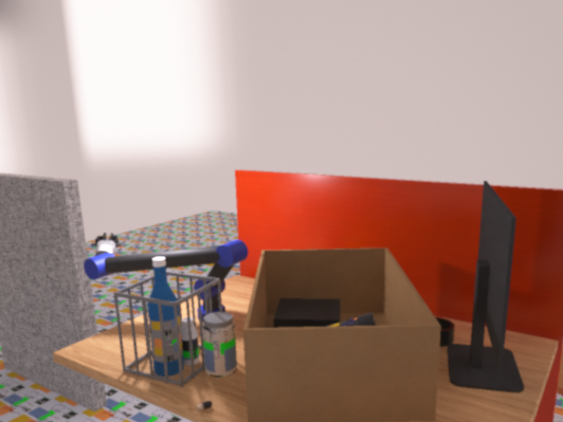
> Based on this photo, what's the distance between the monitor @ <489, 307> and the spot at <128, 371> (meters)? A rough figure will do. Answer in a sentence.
The actual distance between the monitor @ <489, 307> and the spot at <128, 371> is close to 0.9m.
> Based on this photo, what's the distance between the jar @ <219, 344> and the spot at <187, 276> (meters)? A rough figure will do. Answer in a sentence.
The actual distance between the jar @ <219, 344> and the spot at <187, 276> is close to 0.2m.
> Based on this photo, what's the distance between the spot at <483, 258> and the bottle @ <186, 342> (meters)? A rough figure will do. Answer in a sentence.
The actual distance between the spot at <483, 258> and the bottle @ <186, 342> is close to 0.8m.
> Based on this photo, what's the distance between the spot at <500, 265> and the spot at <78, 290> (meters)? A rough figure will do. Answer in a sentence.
The actual distance between the spot at <500, 265> and the spot at <78, 290> is close to 1.9m.
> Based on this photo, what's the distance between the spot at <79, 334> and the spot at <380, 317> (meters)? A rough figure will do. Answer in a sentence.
The actual distance between the spot at <79, 334> and the spot at <380, 317> is close to 1.6m.
